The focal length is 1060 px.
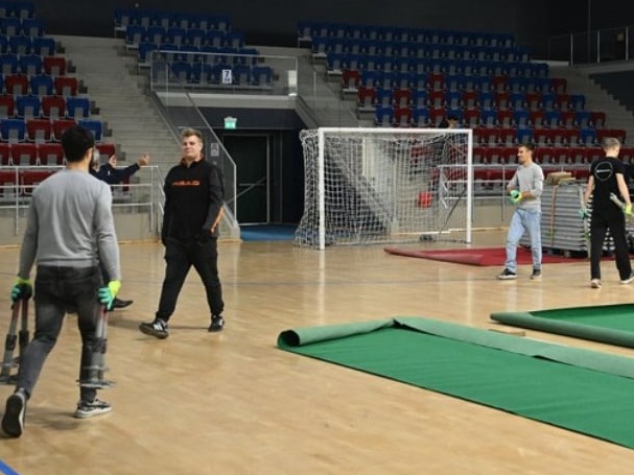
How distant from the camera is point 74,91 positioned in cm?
2283

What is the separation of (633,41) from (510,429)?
2536cm

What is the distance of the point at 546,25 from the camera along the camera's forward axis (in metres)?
32.8

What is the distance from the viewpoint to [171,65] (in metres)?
22.9

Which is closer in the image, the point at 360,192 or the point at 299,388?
the point at 299,388

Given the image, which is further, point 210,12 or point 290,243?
point 210,12

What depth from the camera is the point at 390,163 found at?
2072cm

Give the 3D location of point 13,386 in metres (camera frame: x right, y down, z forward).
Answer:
(-2.04, 1.00, 7.09)

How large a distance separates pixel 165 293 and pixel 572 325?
351 cm

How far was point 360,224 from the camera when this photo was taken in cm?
1975

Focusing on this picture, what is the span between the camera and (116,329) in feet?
31.5

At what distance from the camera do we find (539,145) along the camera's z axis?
1068 inches

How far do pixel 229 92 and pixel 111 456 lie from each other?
18.9 m

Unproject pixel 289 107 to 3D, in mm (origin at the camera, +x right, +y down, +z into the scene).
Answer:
(-629, -3025, 24526)

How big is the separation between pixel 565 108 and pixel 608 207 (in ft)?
57.7

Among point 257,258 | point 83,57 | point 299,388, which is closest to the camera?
point 299,388

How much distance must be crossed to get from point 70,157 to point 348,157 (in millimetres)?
14446

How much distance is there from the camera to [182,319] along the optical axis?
33.3 feet

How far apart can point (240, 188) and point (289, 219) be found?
1505 millimetres

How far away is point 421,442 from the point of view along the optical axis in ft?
18.7

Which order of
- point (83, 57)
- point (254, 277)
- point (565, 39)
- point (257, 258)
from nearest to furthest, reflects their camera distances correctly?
point (254, 277) < point (257, 258) < point (83, 57) < point (565, 39)

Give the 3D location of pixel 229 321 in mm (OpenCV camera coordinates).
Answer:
(-834, 794, 10063)
